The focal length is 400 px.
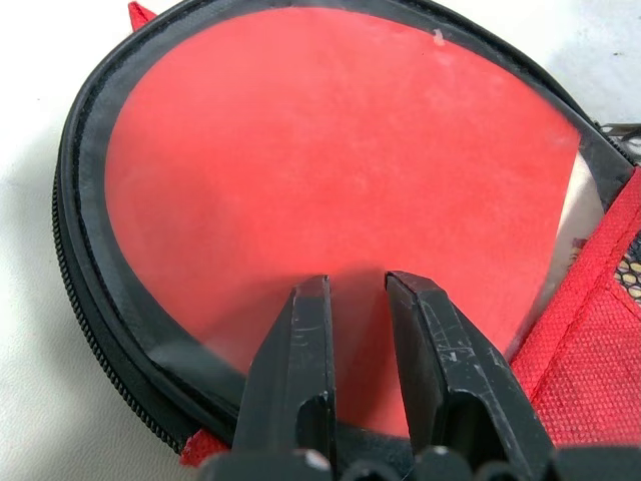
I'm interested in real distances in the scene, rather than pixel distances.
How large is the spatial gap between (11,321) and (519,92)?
0.601 feet

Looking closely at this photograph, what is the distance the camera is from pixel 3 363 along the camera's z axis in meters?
0.100

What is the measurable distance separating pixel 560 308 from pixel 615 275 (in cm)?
2.4

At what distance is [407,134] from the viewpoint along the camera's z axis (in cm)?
13.0

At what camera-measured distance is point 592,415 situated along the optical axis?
0.095 m

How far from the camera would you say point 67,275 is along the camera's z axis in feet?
0.294

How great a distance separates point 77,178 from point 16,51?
0.083 meters

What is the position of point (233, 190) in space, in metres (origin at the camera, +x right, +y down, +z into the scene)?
(-0.024, -0.014, 0.108)

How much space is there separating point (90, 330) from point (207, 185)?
0.150 ft

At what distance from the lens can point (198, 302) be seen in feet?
0.304

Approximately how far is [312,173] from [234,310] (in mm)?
47

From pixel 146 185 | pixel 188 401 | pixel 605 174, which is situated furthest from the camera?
pixel 605 174

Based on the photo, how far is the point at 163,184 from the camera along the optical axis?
104 millimetres

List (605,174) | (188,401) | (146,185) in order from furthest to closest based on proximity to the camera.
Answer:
(605,174) → (146,185) → (188,401)

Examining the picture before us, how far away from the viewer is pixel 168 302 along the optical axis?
0.298 feet

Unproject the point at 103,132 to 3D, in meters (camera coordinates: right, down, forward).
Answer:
(-0.059, -0.030, 0.107)

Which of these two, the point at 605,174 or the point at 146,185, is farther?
the point at 605,174

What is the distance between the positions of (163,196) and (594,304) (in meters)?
0.121

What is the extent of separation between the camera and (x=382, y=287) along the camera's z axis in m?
0.104

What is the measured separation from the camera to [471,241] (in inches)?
4.57

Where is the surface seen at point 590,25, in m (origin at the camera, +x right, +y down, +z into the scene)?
(0.141, -0.112, 0.201)

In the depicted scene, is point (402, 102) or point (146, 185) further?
point (402, 102)
